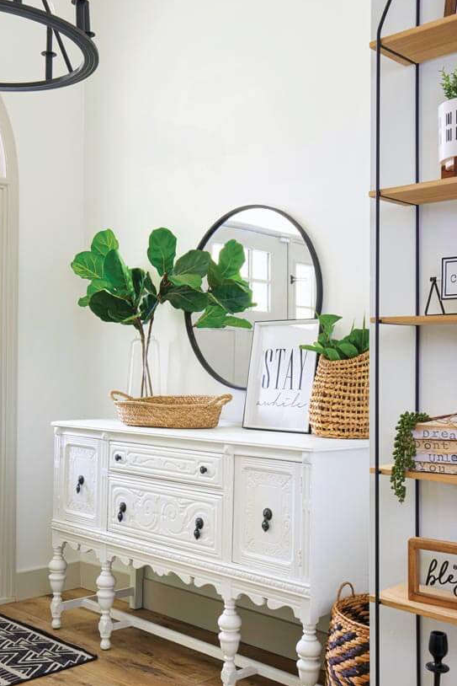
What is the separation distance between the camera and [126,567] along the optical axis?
387cm

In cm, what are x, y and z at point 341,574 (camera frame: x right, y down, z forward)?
(37, 76, 257)

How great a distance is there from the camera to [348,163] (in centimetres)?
299

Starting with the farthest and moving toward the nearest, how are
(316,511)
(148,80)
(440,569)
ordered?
(148,80) → (316,511) → (440,569)

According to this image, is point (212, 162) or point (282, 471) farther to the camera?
point (212, 162)

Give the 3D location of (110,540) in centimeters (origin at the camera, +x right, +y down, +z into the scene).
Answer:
(-48, 81, 323)

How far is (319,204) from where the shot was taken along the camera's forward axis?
309cm

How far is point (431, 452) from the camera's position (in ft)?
5.98

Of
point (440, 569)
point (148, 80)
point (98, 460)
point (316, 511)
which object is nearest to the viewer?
point (440, 569)

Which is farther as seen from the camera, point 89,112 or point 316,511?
point 89,112

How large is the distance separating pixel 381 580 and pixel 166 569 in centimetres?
120

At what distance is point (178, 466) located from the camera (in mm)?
2936

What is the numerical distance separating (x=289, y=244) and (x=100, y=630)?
178cm

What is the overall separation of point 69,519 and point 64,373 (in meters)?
0.96

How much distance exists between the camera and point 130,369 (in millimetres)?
3823

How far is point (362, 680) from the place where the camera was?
7.45 ft

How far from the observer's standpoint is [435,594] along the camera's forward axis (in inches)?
71.9

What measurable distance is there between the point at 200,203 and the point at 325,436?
1.39 m

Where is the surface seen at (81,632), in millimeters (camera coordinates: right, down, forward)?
(-651, 1278, 3477)

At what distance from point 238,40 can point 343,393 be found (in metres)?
1.70

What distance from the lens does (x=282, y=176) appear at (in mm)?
3235

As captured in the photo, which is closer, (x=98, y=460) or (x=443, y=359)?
(x=443, y=359)

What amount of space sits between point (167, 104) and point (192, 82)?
19cm
